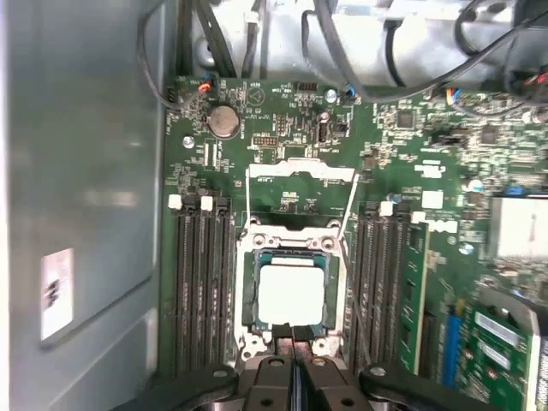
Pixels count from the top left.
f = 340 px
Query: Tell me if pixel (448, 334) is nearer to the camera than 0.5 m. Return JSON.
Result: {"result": true}
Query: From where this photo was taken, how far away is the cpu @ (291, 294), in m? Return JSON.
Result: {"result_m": 0.230}
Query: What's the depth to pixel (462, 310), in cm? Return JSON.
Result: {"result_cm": 22.7}
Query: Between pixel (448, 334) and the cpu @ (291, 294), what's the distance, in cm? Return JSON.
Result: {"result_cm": 11.6}
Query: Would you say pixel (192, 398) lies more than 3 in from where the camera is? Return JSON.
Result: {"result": true}
